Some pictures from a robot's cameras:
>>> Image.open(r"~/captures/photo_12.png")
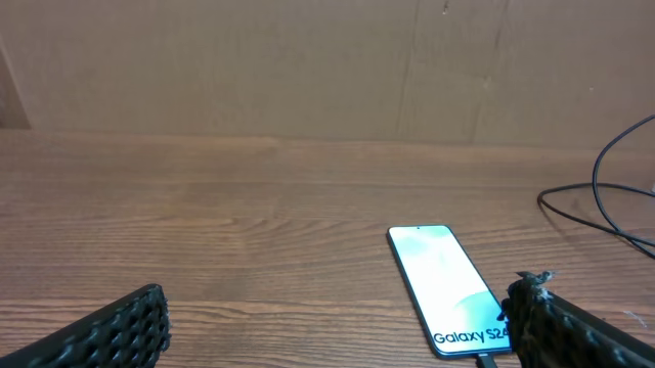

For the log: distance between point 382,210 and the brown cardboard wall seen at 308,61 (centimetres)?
28.9 cm
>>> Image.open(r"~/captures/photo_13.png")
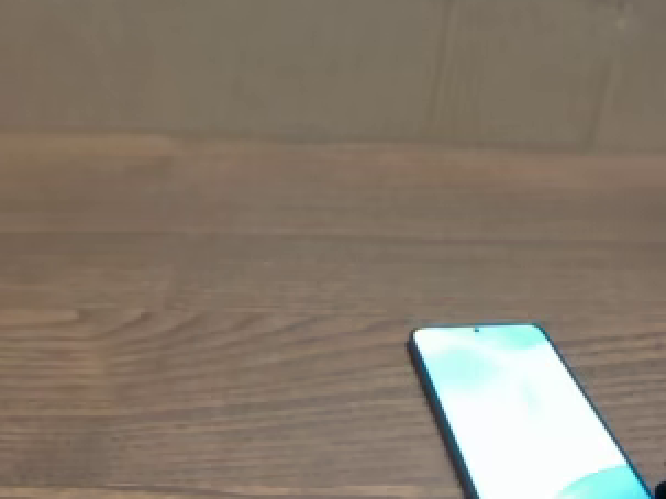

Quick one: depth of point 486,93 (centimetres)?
61.8 cm
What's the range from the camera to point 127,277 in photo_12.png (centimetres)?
31.2 cm
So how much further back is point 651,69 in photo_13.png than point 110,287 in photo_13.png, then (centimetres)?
21.1 cm
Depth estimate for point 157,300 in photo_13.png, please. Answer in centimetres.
40.5 cm
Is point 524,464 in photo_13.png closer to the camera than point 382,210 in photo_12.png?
yes
